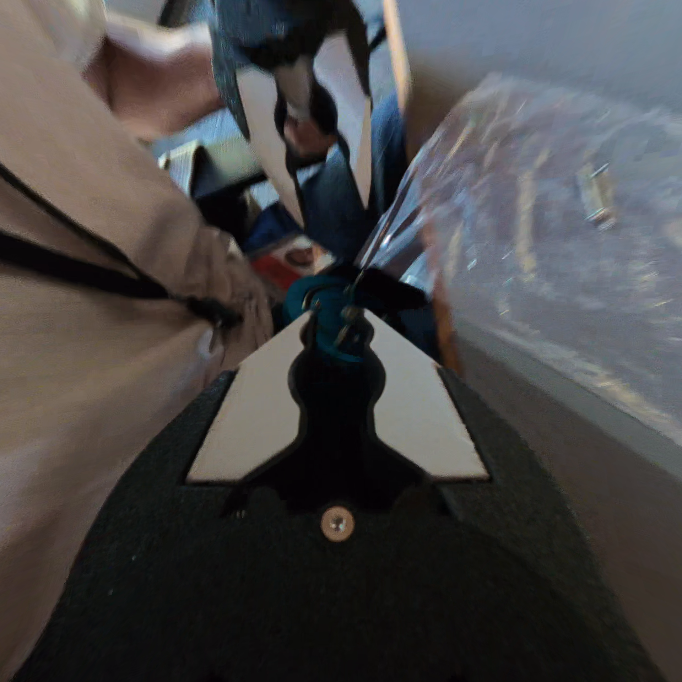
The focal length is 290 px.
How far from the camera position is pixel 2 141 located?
13.8 cm

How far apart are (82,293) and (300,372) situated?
16.8 cm

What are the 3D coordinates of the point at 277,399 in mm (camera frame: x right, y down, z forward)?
(-18, 17, 83)

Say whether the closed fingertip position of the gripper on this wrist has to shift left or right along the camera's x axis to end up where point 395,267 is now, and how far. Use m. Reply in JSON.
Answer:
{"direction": "right", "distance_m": 0.034}

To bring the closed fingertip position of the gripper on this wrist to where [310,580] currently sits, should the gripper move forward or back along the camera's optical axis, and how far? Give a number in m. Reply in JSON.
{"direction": "back", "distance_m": 0.108}

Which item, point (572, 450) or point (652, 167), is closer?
point (572, 450)

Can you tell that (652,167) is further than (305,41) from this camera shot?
No

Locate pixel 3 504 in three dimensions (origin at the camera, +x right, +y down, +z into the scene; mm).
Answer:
(-116, 56, 99)

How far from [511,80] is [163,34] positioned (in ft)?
1.02

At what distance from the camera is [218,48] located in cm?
17.9

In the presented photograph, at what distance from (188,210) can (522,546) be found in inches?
11.82

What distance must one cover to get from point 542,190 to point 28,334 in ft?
0.94

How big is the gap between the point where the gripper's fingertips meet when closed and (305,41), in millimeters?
175

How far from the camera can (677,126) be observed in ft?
0.54

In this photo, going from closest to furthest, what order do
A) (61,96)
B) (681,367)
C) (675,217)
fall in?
(681,367), (675,217), (61,96)

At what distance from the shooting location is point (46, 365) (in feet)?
0.48

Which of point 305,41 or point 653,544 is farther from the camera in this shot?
point 305,41

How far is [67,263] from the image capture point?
0.549 feet

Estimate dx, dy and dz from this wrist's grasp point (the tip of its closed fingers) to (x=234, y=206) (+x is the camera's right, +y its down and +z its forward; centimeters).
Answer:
(-14.9, -17.3, 24.9)

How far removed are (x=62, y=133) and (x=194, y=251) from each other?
0.320 feet

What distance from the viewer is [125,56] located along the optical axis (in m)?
0.28

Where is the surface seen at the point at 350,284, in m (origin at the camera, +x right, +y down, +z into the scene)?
(0.007, -0.038, 0.194)

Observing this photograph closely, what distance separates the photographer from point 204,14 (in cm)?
190.5

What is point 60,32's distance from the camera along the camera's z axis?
227 mm

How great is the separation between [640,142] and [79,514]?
1.108ft

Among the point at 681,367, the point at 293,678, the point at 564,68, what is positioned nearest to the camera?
the point at 293,678

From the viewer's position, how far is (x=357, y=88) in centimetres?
17.5
